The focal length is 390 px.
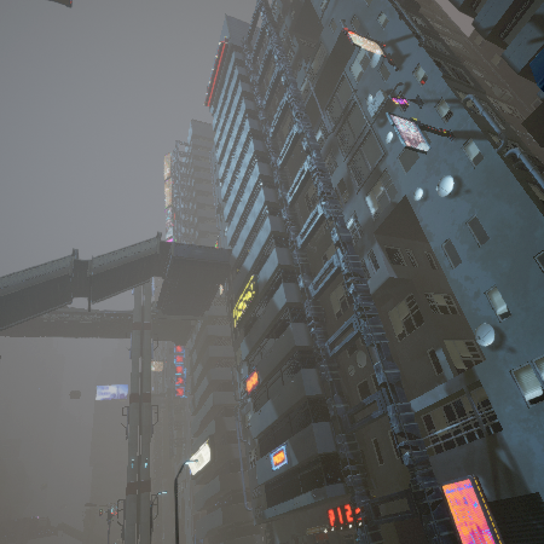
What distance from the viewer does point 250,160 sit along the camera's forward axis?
110ft

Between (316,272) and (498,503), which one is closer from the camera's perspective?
(498,503)

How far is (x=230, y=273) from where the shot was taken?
41467 mm

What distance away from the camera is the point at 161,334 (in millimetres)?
53871

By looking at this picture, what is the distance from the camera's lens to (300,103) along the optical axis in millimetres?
28513

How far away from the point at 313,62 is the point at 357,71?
7.51 meters

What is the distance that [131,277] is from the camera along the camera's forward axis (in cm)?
3633

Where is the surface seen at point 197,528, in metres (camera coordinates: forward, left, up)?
(46.24, 8.92, -31.17)

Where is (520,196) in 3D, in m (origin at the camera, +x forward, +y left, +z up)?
(13.76, -9.06, 2.73)

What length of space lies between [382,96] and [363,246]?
8.30 m

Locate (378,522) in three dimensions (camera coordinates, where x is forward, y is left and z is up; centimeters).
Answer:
(1609, -463, -1083)

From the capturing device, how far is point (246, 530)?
3866 cm

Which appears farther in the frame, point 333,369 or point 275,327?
point 275,327

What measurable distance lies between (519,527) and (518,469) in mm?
1955

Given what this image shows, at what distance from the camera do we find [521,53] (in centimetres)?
1594

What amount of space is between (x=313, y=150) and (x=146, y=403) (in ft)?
108

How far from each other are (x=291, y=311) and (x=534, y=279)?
14.1 meters

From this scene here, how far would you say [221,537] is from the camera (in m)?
41.9

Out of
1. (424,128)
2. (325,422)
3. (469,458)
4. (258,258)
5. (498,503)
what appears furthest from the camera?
(258,258)

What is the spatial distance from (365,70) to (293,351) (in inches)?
697

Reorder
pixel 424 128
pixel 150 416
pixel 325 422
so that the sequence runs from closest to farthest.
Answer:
pixel 424 128
pixel 325 422
pixel 150 416

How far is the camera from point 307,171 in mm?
25762

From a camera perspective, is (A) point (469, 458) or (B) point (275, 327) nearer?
(A) point (469, 458)
